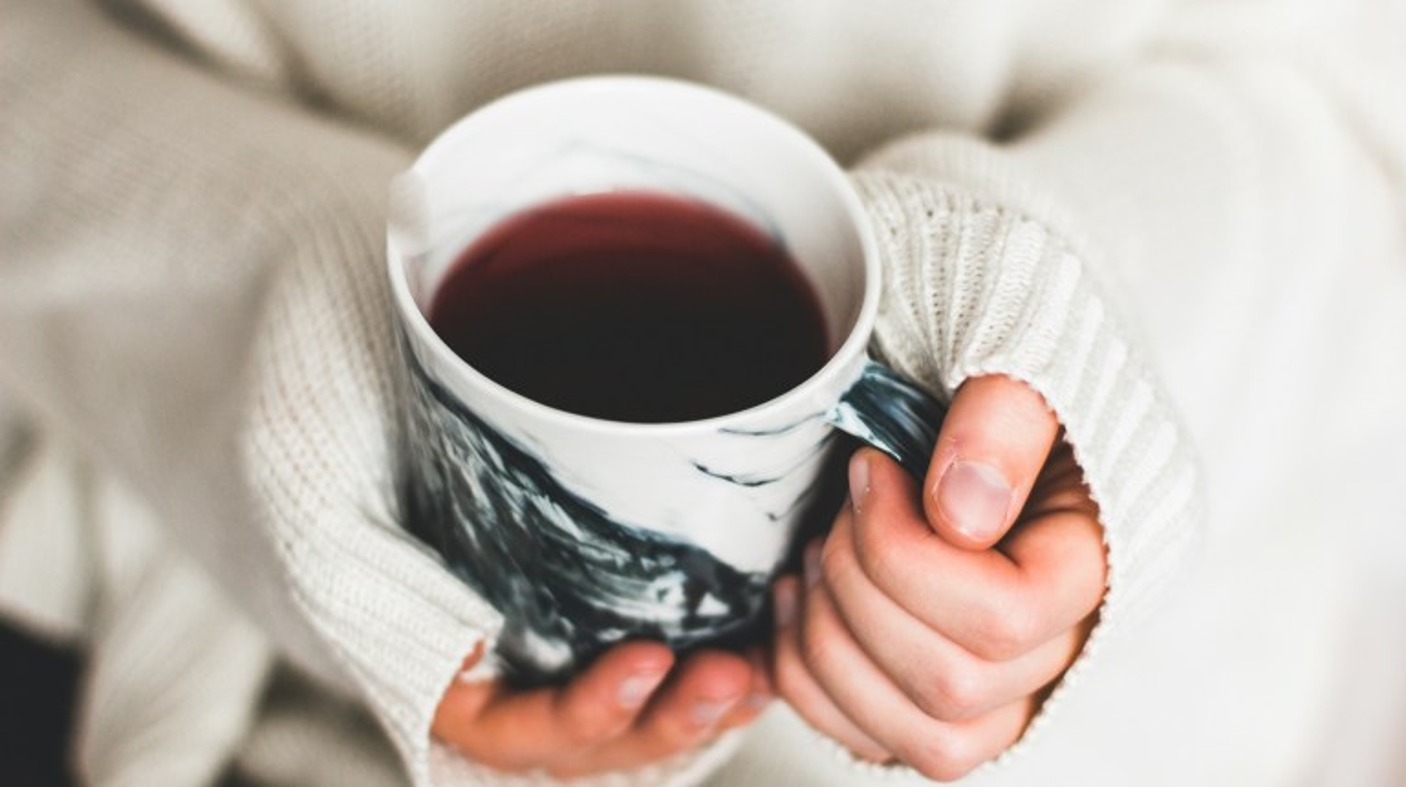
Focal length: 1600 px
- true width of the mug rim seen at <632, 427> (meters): 0.08
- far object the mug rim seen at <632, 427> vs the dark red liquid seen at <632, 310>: dark red liquid
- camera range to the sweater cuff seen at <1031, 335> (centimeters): 29
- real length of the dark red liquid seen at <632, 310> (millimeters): 74
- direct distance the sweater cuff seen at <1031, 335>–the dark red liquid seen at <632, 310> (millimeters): 76
